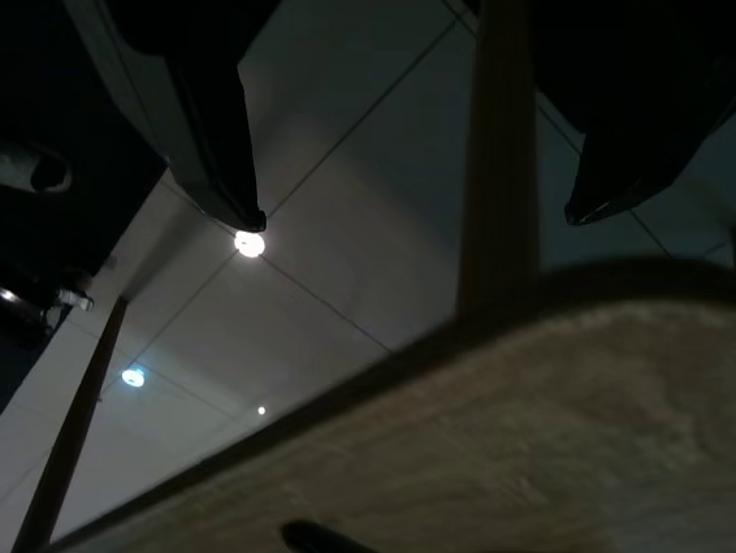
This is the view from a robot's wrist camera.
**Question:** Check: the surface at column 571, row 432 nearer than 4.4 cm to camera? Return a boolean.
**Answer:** false

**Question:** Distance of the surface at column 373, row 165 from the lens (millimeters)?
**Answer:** 890 mm

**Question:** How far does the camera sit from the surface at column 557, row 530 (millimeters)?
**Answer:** 94 mm

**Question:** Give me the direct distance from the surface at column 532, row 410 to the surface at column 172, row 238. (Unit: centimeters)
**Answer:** 106.9 cm

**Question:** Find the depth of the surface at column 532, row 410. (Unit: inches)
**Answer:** 2.7 in

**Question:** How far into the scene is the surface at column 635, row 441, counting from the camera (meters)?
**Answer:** 0.072 m

